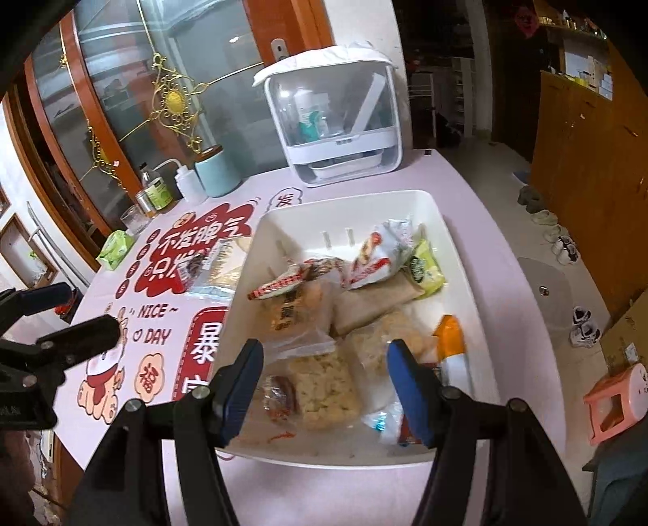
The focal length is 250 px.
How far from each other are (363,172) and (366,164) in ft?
0.066

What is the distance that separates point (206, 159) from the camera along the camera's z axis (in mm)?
562

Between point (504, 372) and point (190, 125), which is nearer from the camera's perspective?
point (504, 372)

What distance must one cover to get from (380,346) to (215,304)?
277 mm

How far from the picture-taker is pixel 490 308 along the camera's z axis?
0.269m

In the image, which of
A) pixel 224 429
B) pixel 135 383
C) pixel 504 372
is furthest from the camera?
pixel 135 383

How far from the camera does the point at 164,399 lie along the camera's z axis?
0.283 m

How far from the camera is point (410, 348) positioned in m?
0.239

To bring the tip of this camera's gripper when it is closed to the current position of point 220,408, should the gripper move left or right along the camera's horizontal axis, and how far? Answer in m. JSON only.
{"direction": "left", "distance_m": 0.036}

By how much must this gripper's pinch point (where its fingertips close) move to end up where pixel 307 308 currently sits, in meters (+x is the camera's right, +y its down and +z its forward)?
(-0.019, -0.004, 0.131)

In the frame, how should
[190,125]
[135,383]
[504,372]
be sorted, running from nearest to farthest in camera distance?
[504,372]
[135,383]
[190,125]

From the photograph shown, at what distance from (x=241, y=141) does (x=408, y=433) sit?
79.3 centimetres

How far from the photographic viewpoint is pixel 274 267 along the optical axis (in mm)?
365

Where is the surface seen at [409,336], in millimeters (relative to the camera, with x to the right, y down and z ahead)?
(89, 61, 246)

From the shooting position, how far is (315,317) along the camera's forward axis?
0.812 ft

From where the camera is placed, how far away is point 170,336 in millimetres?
357

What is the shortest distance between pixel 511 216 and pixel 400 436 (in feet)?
5.838

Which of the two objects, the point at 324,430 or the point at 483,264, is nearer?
the point at 324,430

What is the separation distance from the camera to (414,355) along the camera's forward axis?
0.775 feet

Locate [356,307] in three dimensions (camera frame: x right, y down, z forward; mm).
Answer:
(37, 34, 288)

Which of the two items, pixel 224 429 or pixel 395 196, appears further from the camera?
pixel 395 196

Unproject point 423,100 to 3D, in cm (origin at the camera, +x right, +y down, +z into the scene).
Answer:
(86.9, -157.2, 164.7)

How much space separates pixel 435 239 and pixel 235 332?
0.264 metres

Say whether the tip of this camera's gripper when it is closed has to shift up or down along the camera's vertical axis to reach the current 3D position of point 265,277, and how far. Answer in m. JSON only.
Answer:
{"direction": "up", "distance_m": 0.038}

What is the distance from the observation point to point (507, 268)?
0.297 metres

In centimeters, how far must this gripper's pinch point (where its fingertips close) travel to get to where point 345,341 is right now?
15.0

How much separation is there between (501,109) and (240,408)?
334.9 cm
